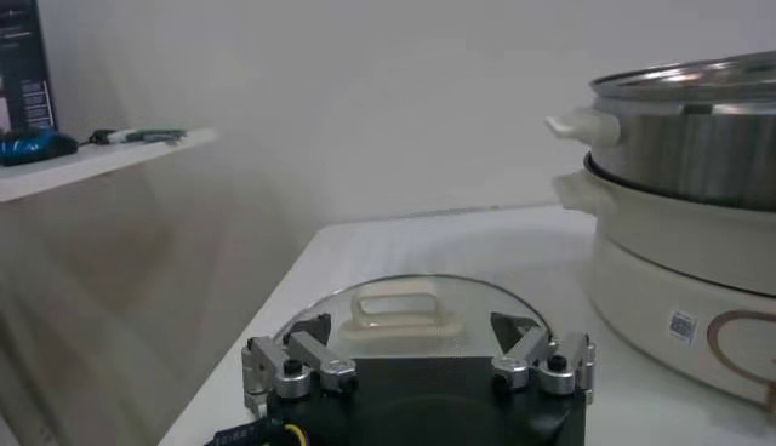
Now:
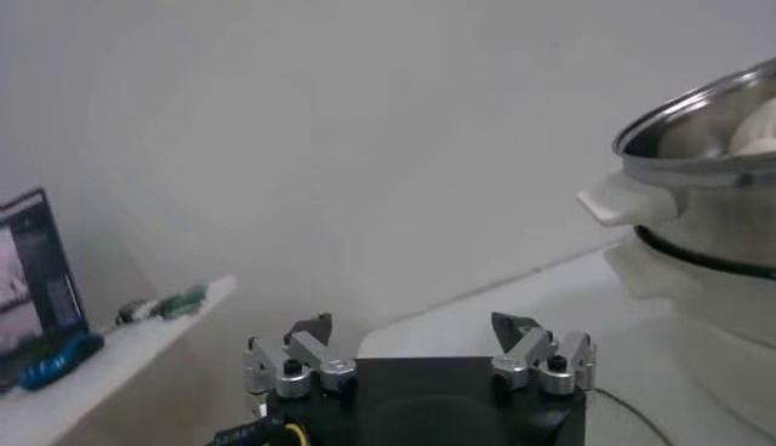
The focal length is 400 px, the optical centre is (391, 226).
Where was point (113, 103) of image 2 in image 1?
out of view
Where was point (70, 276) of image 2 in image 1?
[49, 84]
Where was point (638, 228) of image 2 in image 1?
[586, 155]
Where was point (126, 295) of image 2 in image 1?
[101, 125]
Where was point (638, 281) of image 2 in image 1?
[571, 197]
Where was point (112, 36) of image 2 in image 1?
out of view
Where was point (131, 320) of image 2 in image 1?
[106, 142]
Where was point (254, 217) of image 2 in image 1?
[247, 83]
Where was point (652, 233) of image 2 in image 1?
[596, 161]
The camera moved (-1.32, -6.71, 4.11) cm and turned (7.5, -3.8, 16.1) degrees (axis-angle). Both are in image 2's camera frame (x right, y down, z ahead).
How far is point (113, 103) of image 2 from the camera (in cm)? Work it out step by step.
In image 1: out of view, so can't triangulate
Estimated depth ≈ 65.1 cm
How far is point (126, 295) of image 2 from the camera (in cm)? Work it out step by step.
In image 1: (101, 125)
Lens distortion: small
Corrected for the turn = (101, 125) rotated by (-7.5, 3.8, -16.1) degrees = (134, 257)
Shift in y = 257 − 295 = -38 px
Pixels from centre = 257 − 226 = 31 px
Depth = (focal length × move down − pixels from centre × move ahead) ÷ shift = (400 × (-6.71) − 31 × 4.11) ÷ (-38) = (-2684 − 127.41) ÷ (-38) = -2811.41 ÷ (-38) = 74.0 cm
